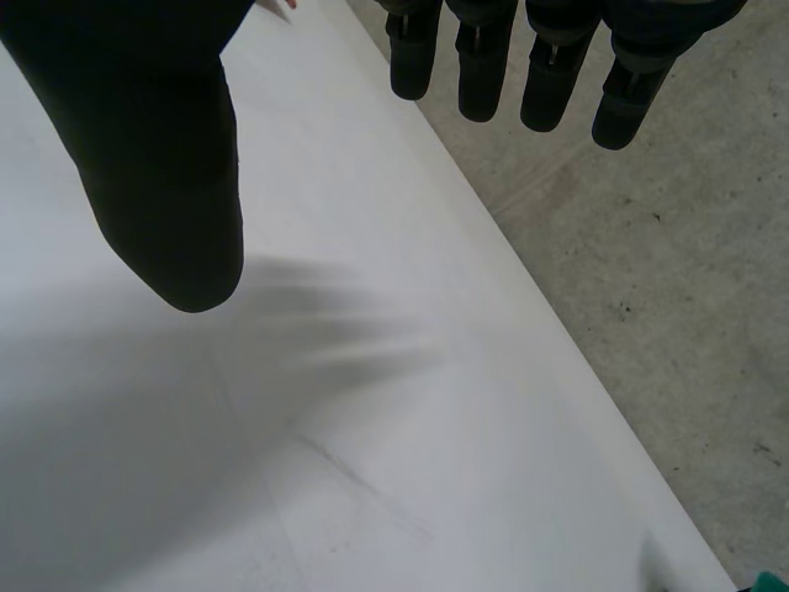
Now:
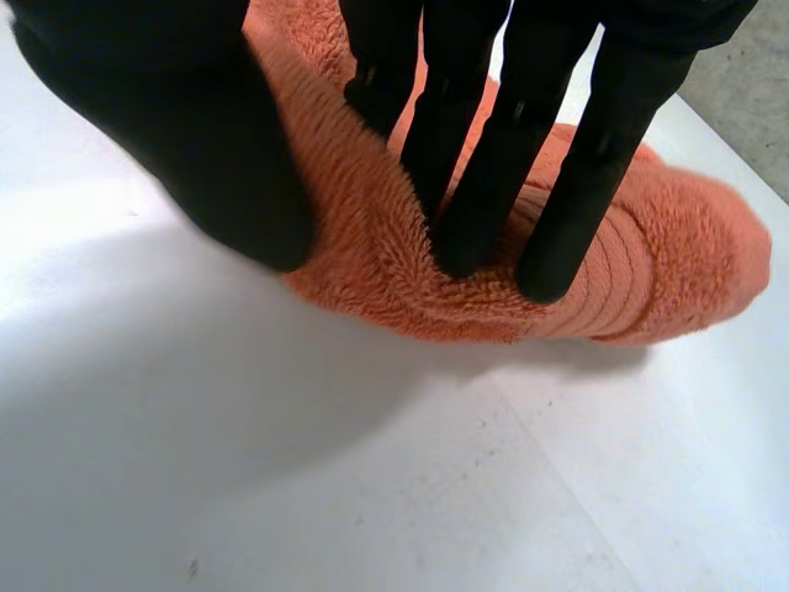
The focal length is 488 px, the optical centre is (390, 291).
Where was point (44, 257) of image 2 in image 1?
out of view
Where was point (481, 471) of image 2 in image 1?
out of view
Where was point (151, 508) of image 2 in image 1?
out of view
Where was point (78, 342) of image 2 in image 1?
out of view
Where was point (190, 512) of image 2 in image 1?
out of view
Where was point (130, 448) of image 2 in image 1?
out of view
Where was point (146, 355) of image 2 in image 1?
out of view
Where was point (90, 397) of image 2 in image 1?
out of view
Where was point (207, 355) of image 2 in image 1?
out of view
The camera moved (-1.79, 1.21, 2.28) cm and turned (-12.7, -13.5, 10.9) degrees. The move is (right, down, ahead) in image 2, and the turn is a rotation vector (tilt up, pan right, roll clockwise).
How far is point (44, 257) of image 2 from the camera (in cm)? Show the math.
Same point in image 1: out of view, so can't triangulate
Depth by eye ≈ 11.7 cm
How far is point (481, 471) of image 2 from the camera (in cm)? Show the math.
Same point in image 1: out of view, so can't triangulate
Depth by eye ≈ 13.9 cm
